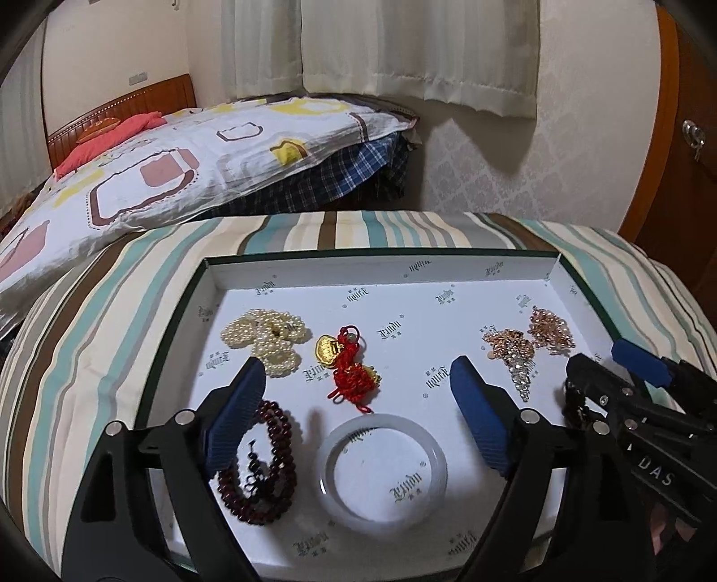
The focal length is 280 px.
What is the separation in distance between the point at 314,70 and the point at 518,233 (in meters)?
0.99

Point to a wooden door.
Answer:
[689,134]

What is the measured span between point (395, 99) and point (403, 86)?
0.443 feet

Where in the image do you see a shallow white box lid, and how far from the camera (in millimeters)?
(380, 269), 219 millimeters

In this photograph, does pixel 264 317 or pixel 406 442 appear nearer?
pixel 406 442

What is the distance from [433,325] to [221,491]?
0.583ft

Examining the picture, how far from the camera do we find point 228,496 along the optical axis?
0.329 feet

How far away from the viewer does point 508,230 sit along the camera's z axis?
30.5 cm

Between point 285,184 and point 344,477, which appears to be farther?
point 285,184

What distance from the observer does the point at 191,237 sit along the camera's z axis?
0.29 meters

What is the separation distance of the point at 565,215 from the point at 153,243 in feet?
3.08

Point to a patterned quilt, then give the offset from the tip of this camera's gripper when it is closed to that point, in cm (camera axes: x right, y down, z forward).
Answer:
(157, 166), offset (-43.6, -29.9, 30.5)

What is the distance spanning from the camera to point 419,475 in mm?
121

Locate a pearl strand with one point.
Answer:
[266,334]

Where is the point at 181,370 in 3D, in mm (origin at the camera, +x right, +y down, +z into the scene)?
(-119, 55, 152)

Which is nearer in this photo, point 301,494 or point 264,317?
point 301,494

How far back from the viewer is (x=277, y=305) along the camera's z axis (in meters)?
0.21

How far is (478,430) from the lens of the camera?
81 mm

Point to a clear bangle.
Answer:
(380, 466)

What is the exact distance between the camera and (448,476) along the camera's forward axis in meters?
0.12

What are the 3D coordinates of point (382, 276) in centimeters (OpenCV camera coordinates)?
(2.0, -1.0, 22.3)

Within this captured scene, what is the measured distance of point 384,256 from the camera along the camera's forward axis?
21.1 cm
